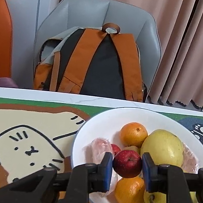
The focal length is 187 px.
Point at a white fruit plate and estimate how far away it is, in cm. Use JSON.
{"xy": [102, 123], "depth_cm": 28.5}
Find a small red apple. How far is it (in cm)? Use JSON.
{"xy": [128, 163], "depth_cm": 13.7}
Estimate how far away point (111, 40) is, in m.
0.625
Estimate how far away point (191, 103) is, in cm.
201.7
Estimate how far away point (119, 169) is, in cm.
13.8
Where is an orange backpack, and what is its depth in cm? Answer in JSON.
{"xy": [92, 63], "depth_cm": 57.8}
